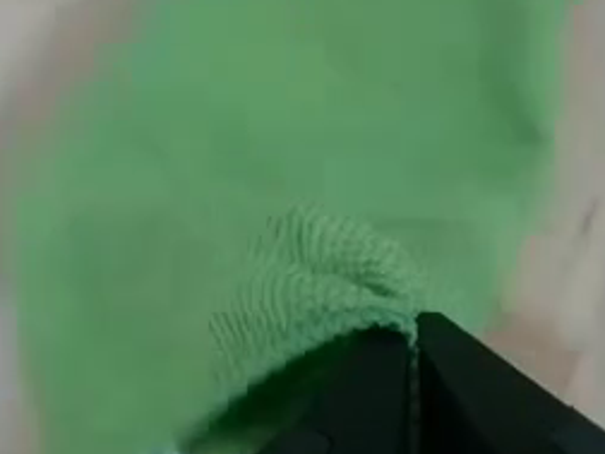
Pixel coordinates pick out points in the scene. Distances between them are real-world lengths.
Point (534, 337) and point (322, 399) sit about 8.4 in from each other.
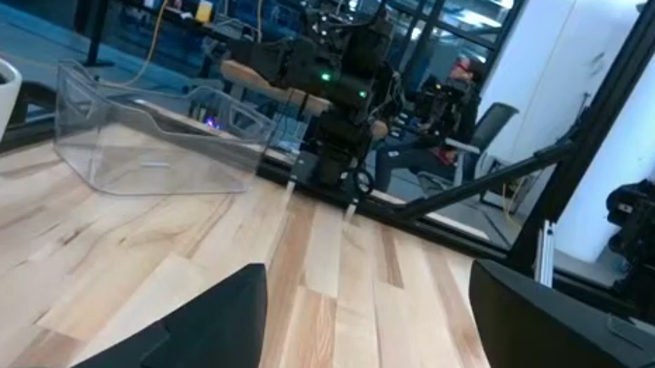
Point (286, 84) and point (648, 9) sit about 22.8 in from each other.
